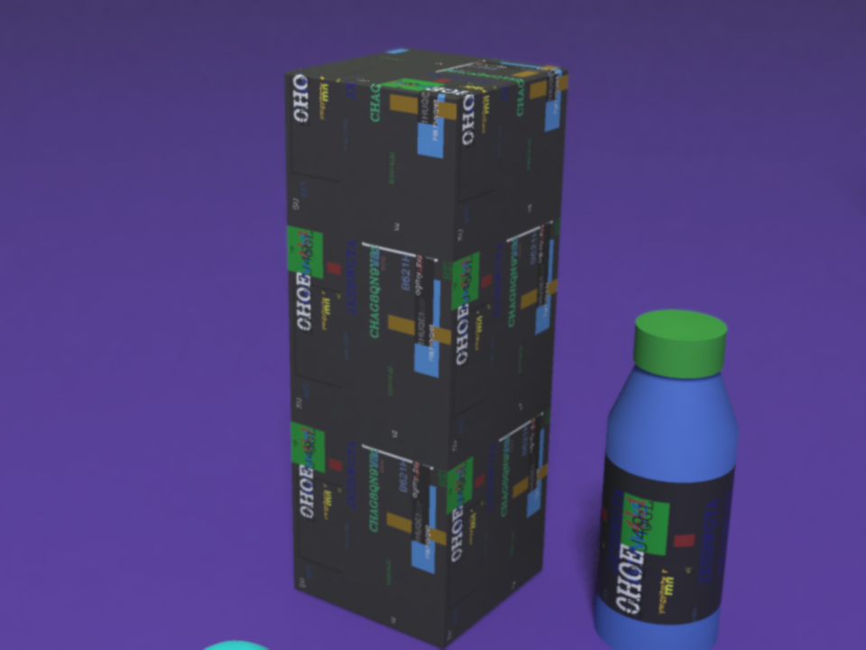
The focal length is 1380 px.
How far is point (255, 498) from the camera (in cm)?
58.5
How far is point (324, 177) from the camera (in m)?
0.452
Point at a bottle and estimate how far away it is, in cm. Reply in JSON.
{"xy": [667, 489], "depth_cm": 45.3}
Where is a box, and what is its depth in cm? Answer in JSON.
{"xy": [421, 330], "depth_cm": 44.6}
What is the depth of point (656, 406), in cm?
45.1
